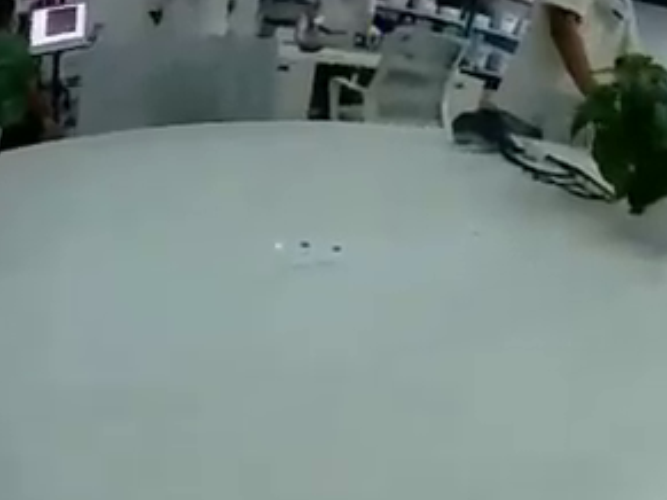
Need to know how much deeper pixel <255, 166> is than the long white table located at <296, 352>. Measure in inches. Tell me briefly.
I'd say 15in.
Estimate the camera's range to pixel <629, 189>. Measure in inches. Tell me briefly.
The depth is 27in.
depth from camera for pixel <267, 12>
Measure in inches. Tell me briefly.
About 172in from the camera.
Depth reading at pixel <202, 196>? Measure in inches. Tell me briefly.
About 25in.
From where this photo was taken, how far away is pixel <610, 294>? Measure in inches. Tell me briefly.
Looks like 20in.
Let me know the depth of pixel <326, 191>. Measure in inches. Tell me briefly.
Roughly 27in from the viewpoint.
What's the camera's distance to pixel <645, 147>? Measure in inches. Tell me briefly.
25in or so.
